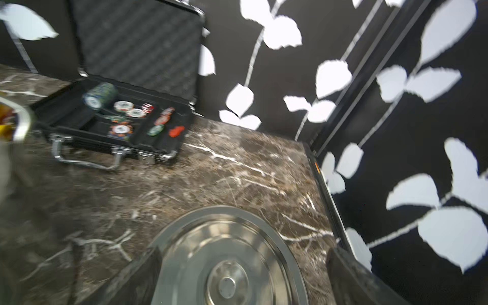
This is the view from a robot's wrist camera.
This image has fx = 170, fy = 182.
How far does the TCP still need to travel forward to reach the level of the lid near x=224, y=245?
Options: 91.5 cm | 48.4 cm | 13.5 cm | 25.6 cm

13.5 cm

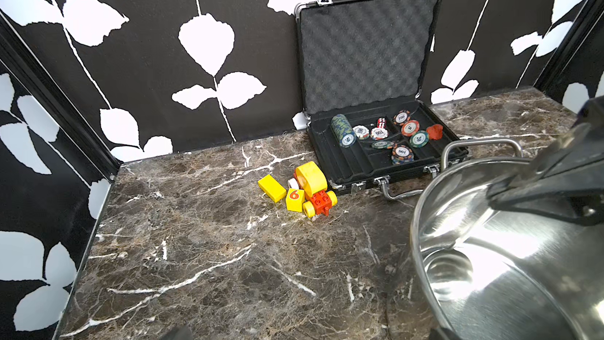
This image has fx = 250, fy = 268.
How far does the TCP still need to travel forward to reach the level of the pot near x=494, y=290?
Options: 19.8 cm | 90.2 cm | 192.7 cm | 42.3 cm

19.8 cm

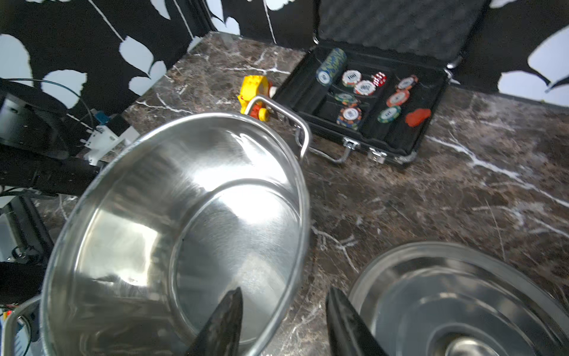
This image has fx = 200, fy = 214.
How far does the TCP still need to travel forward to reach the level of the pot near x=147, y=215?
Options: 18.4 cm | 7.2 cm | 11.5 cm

18.4 cm

